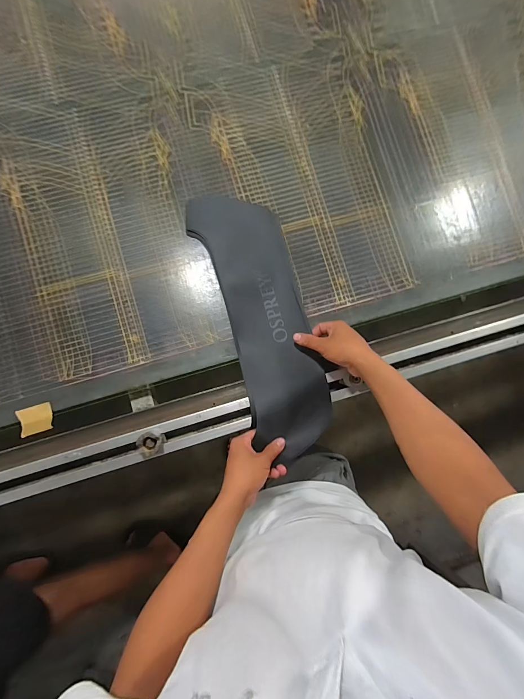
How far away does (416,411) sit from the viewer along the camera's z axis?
40.0 cm

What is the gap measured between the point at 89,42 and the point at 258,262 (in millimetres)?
547

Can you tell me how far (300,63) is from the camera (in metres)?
0.65

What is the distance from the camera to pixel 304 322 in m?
0.58

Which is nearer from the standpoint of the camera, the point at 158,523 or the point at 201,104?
the point at 201,104

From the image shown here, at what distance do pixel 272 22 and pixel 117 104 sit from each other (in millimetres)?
352

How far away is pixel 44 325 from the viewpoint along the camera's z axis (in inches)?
21.97

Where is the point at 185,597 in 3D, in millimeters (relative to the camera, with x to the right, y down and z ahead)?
(-90, 292, 358)

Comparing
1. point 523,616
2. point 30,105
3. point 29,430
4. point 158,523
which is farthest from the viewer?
point 158,523

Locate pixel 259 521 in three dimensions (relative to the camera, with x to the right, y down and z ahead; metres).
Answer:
(-0.005, 0.276, 0.493)

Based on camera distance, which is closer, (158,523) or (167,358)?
(167,358)

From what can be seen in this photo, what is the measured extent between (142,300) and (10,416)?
11.91 inches

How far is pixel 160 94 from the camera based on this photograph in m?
0.62

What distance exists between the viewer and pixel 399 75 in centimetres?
66.7

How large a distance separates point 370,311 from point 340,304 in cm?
6.1

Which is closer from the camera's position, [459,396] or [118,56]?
[118,56]

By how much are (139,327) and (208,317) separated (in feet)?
0.42

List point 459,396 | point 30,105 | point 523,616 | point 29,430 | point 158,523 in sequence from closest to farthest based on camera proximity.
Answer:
1. point 523,616
2. point 29,430
3. point 30,105
4. point 158,523
5. point 459,396

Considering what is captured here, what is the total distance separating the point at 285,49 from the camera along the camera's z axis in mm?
655

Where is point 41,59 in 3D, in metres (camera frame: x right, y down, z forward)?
(-0.422, -0.552, 0.619)

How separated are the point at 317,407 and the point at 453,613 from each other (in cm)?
34.3

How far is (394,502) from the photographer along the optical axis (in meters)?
1.30

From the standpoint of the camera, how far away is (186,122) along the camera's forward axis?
2.042 ft
